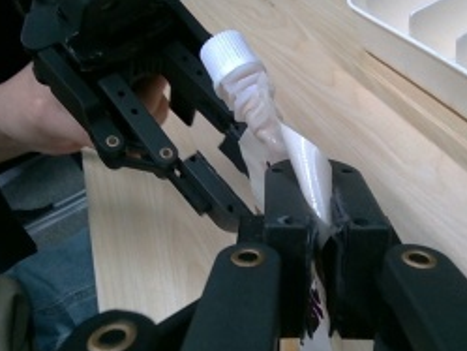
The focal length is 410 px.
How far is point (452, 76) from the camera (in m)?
0.260
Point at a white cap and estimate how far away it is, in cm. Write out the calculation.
Location: (227, 57)
Opposite edges: (207, 67), (248, 48)
Size in pixels = sqrt((248 - 207)^2 + (67 - 48)^2) = 45 px
True size ≈ 1.4 cm
Depth = focal length * true size / size in pixels = 410 * 1.4 / 45 = 12.8 cm
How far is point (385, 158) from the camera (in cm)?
28.6
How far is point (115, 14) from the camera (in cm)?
18.3
